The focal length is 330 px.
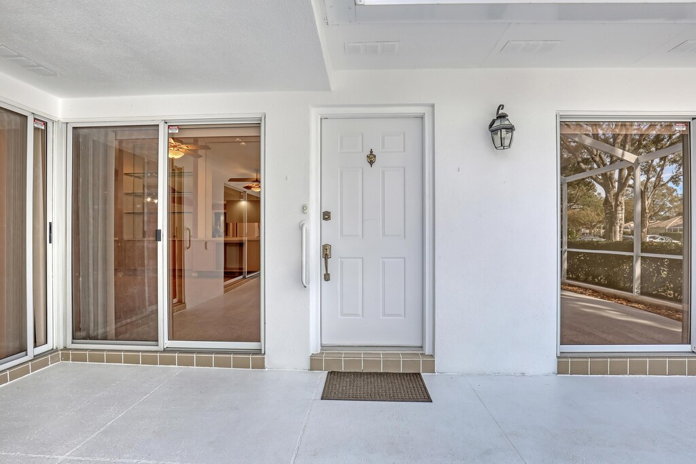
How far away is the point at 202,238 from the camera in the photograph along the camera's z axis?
9.21 feet

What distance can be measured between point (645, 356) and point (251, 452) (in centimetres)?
293

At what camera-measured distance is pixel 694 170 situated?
266 centimetres

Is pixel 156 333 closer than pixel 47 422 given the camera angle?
No

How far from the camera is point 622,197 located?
2.66 metres

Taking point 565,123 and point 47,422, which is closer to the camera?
point 47,422

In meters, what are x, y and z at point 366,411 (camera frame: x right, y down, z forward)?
(0.11, 1.10, 2.04)

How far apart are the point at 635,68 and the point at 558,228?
137 centimetres

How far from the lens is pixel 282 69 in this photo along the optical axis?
2.31 m

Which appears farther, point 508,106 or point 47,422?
point 508,106

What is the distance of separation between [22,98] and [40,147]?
0.38 m

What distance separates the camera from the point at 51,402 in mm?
2123

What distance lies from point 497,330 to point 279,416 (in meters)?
1.71

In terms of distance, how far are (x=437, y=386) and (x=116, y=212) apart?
2.96 metres

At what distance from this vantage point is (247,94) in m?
2.70

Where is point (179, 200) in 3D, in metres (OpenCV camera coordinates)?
(-1.42, -0.26, 2.81)

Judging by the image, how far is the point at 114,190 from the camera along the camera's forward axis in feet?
9.41

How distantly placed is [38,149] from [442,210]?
10.8 feet

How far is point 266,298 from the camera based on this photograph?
2678mm

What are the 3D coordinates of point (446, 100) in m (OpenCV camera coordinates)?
(0.77, -1.03, 2.62)

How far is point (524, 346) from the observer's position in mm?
2574
